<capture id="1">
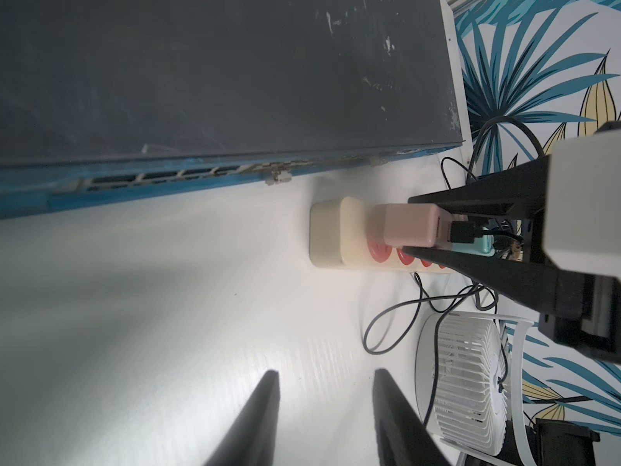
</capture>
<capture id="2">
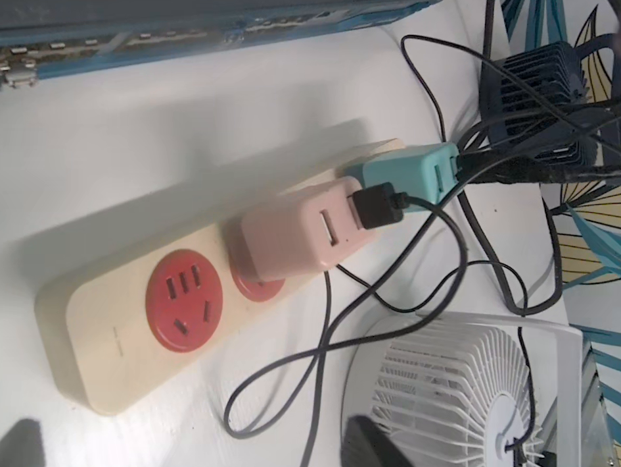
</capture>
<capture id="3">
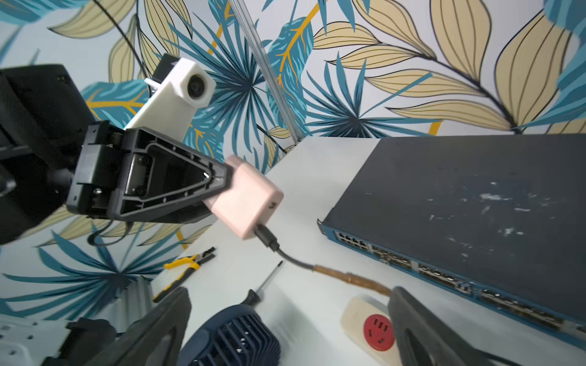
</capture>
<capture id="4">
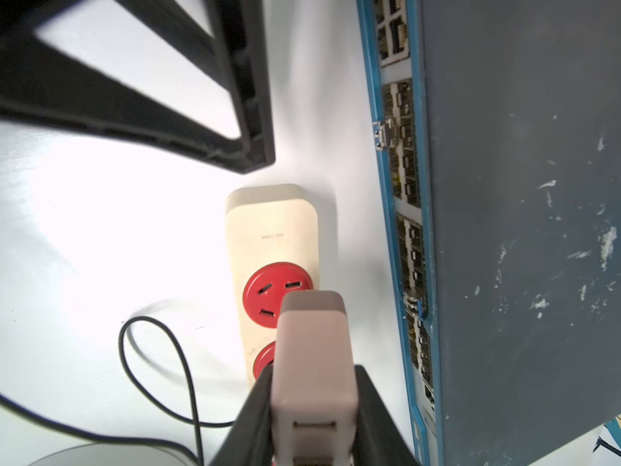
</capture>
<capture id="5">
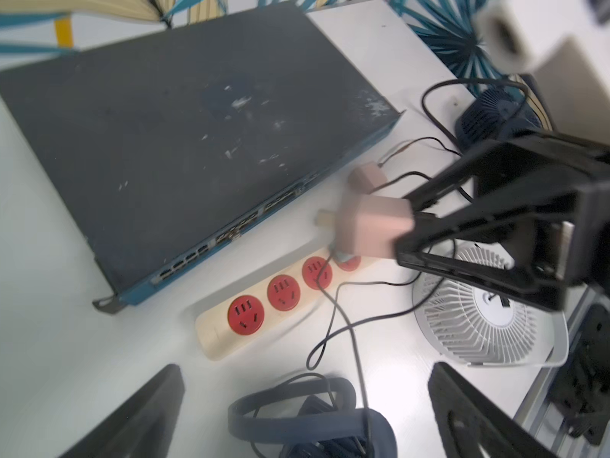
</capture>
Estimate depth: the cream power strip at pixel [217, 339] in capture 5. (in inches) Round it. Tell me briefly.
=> Approximately 10 in.
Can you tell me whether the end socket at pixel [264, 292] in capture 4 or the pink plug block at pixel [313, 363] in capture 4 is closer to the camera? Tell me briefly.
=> Going with the pink plug block.
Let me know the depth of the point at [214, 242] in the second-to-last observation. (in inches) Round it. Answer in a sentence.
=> The depth is 6 in.
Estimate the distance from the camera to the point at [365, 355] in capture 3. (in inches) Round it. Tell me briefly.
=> 11 in from the camera.
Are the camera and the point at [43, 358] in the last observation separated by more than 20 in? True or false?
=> false
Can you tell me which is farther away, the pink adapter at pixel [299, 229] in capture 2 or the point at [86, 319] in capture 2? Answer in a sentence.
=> My answer is the pink adapter at pixel [299, 229] in capture 2.
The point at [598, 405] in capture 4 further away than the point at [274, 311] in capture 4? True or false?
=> true
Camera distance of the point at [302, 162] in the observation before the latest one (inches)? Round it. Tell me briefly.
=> Roughly 6 in from the viewpoint.
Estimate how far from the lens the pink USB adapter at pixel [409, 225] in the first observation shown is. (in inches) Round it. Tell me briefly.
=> 6 in from the camera.
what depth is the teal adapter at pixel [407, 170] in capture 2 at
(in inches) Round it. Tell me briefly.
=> 9 in, roughly.
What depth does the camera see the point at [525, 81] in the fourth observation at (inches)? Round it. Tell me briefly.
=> Depth: 5 in.
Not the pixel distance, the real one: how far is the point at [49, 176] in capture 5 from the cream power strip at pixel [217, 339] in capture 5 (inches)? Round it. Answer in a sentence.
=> My estimate is 9 in.
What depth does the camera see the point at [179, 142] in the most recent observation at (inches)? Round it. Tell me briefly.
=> Depth: 12 in.
